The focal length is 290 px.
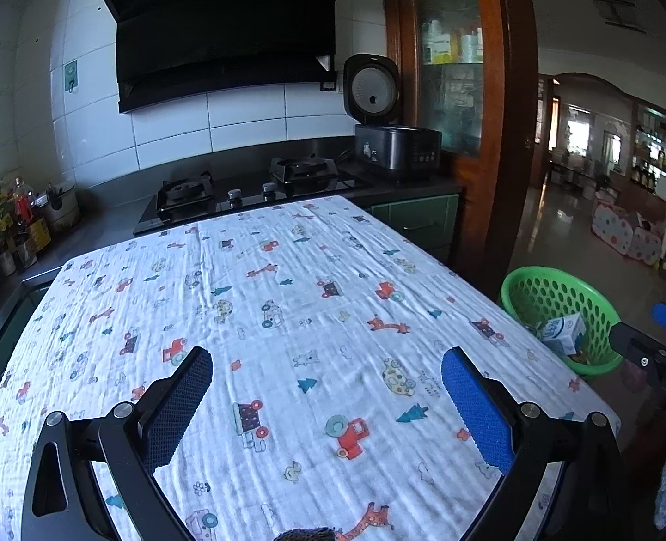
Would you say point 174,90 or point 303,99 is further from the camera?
point 303,99

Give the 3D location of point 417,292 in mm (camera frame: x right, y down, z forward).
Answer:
(116, 30, 381)

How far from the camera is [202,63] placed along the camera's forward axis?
2.569 feet

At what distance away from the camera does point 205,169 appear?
3.390 feet

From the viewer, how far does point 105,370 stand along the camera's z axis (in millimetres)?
251

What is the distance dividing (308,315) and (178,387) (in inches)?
10.60

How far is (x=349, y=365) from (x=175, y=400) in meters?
0.222

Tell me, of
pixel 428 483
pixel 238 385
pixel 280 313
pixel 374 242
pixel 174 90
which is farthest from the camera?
pixel 174 90

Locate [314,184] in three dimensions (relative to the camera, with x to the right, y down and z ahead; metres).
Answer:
(-0.060, -0.282, 0.907)

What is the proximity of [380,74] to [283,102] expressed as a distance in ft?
1.370

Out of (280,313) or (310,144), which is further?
(310,144)

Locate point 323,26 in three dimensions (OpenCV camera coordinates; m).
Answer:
(-0.031, -0.988, 0.840)

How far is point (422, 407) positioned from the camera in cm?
23.0

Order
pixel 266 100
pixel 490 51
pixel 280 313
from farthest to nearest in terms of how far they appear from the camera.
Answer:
pixel 266 100, pixel 490 51, pixel 280 313

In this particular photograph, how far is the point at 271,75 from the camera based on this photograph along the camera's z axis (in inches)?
36.01

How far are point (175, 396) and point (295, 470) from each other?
161 millimetres

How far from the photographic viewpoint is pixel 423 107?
1.073 m

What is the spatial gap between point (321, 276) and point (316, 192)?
0.473m

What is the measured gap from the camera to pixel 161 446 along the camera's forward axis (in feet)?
0.198

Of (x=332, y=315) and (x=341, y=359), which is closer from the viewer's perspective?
(x=341, y=359)

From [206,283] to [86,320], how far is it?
0.746 feet

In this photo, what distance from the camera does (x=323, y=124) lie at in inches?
45.52

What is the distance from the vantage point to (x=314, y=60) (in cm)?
94.9
